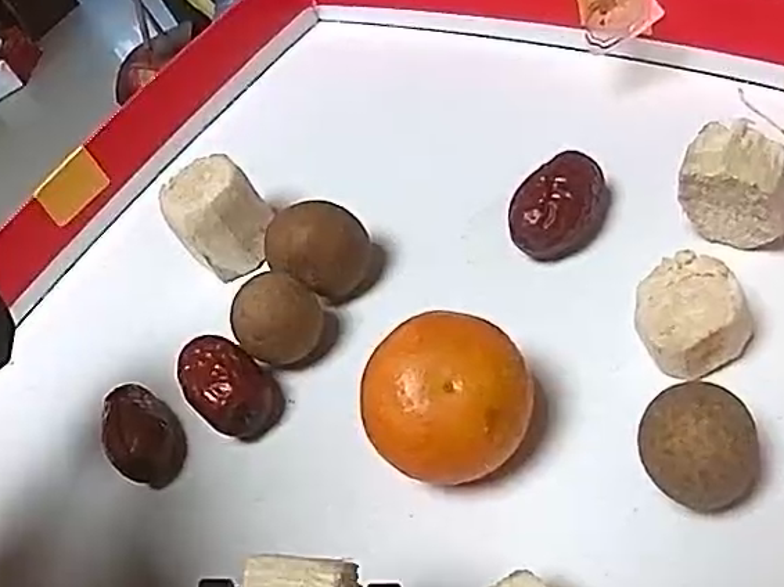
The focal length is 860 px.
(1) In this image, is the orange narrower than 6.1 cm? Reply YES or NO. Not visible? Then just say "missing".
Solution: YES
